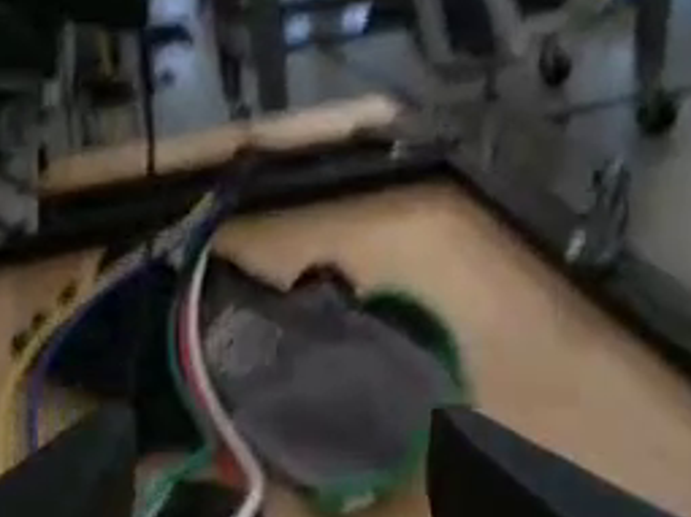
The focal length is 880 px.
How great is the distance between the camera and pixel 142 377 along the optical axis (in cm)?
41.4

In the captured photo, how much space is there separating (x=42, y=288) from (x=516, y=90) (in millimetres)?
2234

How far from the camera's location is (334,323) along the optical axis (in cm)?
40.5

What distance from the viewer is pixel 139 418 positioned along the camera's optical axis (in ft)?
1.287

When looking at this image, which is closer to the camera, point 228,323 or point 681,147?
point 228,323

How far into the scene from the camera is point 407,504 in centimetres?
36.0

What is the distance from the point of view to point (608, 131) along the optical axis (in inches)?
111.39

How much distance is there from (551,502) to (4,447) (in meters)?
0.369

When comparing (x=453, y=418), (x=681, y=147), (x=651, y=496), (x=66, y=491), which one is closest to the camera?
(x=66, y=491)

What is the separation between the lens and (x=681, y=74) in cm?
325.7

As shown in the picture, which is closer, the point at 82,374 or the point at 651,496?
the point at 651,496

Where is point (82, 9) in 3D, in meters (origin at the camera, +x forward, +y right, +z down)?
(0.320, -0.099, -0.093)

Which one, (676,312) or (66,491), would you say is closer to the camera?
(66,491)

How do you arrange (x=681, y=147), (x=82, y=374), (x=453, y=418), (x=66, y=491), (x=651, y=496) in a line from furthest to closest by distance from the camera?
(x=681, y=147)
(x=82, y=374)
(x=651, y=496)
(x=453, y=418)
(x=66, y=491)

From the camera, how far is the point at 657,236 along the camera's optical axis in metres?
2.236

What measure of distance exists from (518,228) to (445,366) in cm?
16.1

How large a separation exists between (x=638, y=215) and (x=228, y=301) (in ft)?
6.710

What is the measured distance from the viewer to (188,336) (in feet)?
1.357

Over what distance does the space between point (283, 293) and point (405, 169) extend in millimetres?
213

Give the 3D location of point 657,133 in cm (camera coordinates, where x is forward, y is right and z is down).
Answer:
(281.1, 90.3, -36.6)

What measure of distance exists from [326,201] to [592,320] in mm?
209

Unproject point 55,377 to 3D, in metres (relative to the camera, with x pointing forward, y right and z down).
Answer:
(0.436, -0.150, 0.062)

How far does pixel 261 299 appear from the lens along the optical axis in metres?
0.443
